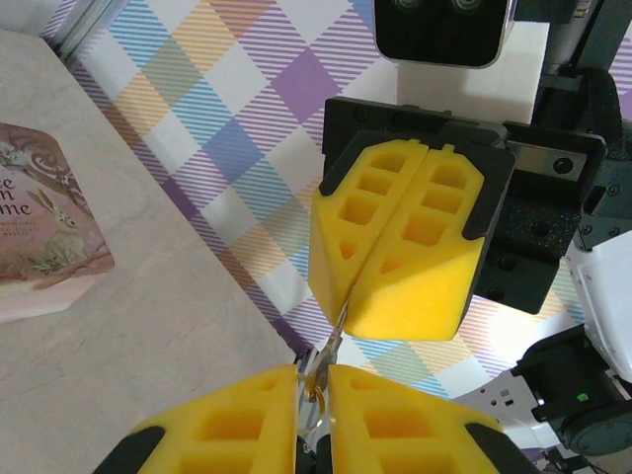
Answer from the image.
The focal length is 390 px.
(1) I need to know which of the pink book at pixel (39, 227) and the thin metal key at pixel (339, 334) is closer to the gripper fingertips.
A) the thin metal key
B) the pink book
Solution: A
